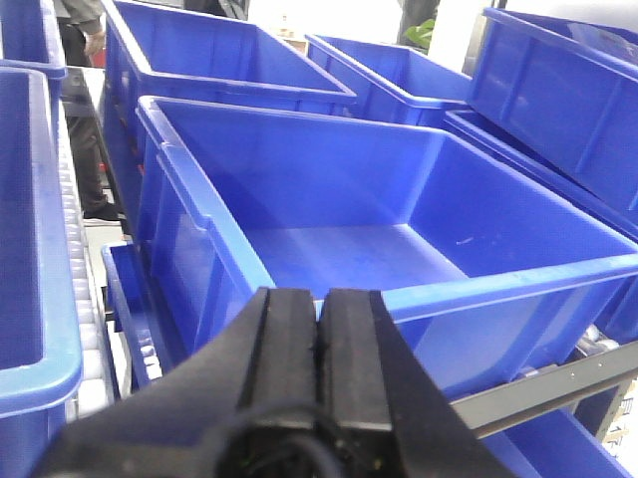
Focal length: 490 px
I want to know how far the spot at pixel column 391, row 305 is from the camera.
The spot at pixel column 391, row 305 sits about 34.3 centimeters away.

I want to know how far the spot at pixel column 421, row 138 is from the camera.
The spot at pixel column 421, row 138 sits about 76.2 centimeters away.

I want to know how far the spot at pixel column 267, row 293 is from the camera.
The spot at pixel column 267, row 293 sits about 11.5 centimeters away.

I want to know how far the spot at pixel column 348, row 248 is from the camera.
The spot at pixel column 348, row 248 sits about 71.8 centimeters away.

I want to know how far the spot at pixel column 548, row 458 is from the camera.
The spot at pixel column 548, row 458 sits about 90.0 centimeters away.

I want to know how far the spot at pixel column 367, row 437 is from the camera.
The spot at pixel column 367, row 437 sits about 7.2 centimeters away.

